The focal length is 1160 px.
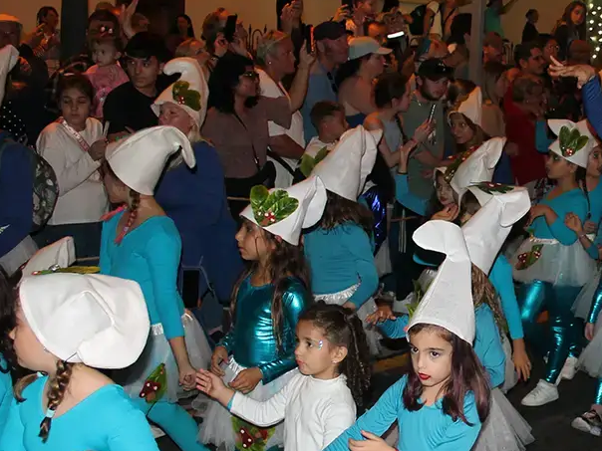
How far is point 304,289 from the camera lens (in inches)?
219

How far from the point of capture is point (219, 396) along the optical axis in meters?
4.93

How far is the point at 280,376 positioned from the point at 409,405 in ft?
3.27

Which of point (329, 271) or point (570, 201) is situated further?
point (570, 201)

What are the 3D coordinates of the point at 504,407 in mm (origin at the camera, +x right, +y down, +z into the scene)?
(1125, 1008, 6362)

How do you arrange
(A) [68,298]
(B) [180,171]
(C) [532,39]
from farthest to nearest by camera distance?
(C) [532,39], (B) [180,171], (A) [68,298]

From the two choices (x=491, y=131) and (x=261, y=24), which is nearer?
(x=491, y=131)

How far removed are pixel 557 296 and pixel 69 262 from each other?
4.08 m

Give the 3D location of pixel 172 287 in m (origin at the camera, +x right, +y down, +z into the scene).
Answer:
(-0.65, 0.32, 5.99)

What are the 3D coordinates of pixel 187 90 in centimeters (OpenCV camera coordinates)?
(-72, -86, 744)

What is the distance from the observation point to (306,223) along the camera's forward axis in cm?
588

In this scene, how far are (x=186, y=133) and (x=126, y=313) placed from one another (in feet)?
11.9

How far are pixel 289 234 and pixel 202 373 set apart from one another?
100 cm

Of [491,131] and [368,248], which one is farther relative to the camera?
[491,131]

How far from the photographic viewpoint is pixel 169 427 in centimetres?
608

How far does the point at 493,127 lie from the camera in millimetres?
10610

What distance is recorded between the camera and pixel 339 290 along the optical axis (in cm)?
707

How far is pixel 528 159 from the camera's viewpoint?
37.5 feet

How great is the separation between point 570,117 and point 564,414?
4.12 meters

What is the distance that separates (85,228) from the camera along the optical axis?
8.10 m

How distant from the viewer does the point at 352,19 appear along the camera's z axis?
13384mm

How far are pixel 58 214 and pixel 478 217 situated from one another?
345cm

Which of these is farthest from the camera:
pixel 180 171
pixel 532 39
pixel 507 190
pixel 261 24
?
pixel 261 24
